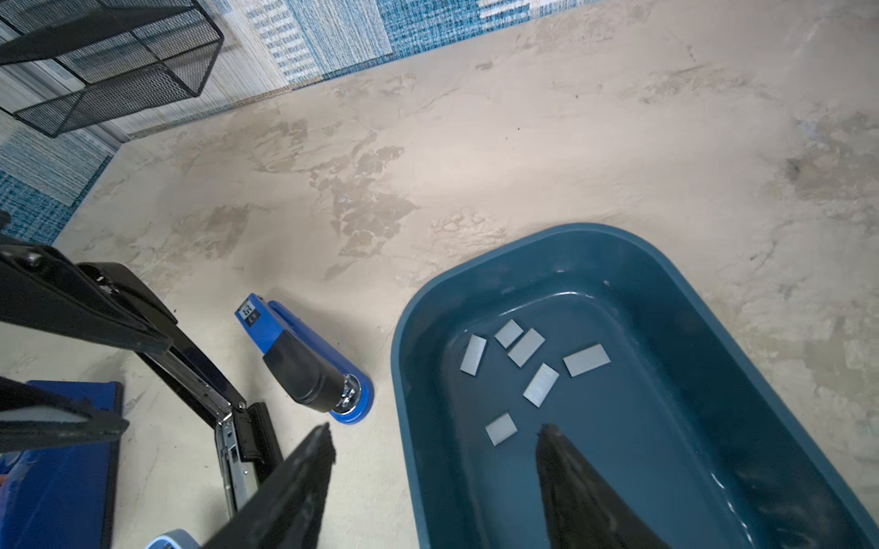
Q1. The staples doesn't move. Which way, right or left, does the teal tub at pixel (742, 362) need to travel in the image to reach it?
A1. left

Q2. would the teal tub at pixel (742, 362) travel farther from the camera or closer to it on its way to the staples?
A2. farther

